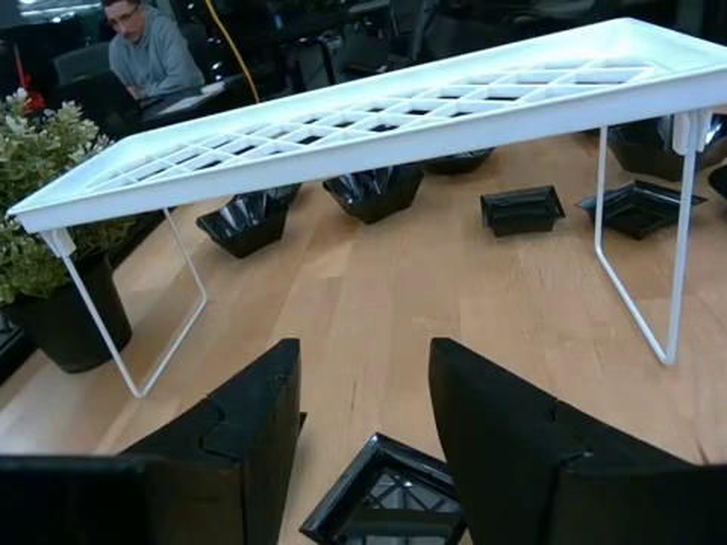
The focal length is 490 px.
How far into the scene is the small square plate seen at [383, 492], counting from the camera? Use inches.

9.1 inches

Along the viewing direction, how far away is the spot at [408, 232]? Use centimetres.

47.0 centimetres

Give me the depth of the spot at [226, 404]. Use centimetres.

7.2 centimetres

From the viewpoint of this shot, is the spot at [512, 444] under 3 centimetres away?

No

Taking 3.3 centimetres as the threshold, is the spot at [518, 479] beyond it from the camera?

Yes

